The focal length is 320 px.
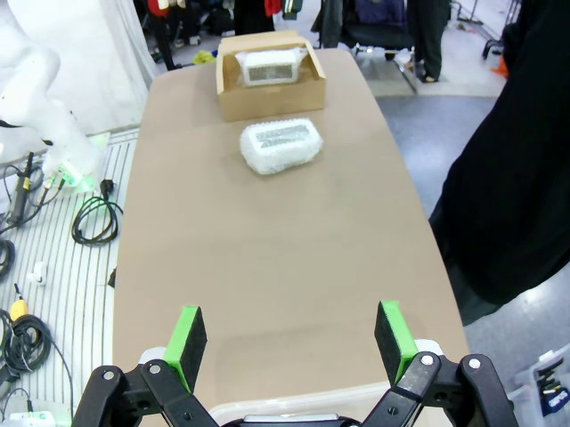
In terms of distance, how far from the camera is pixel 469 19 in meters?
2.871

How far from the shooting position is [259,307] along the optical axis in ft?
1.682

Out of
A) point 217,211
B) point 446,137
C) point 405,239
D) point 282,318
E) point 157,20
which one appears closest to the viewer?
point 282,318

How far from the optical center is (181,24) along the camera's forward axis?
2402 mm

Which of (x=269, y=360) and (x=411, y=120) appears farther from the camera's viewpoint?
(x=411, y=120)

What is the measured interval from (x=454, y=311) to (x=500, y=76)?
9.749 ft

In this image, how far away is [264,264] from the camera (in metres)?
0.551

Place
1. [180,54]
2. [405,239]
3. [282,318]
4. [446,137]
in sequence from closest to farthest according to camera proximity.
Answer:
[282,318] → [405,239] → [446,137] → [180,54]

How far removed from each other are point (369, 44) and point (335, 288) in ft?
6.196

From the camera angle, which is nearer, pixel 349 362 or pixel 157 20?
pixel 349 362

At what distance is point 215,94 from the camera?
0.795m

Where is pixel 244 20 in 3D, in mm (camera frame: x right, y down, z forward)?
(-236, -1159, 1627)

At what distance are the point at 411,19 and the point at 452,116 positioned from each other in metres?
0.777

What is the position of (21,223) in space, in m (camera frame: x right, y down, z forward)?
(-0.800, 0.011, 0.756)

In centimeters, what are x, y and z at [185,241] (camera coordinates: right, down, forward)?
(-18.3, 4.0, 58.0)

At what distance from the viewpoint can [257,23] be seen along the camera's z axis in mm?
1646

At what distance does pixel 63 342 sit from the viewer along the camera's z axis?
60.7 cm

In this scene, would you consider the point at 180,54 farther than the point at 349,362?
Yes

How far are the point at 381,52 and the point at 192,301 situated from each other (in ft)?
8.869

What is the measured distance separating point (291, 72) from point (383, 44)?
1.472m

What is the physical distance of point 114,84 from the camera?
5.438ft

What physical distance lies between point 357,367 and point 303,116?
551 millimetres

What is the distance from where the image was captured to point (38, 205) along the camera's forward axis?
29.42 inches
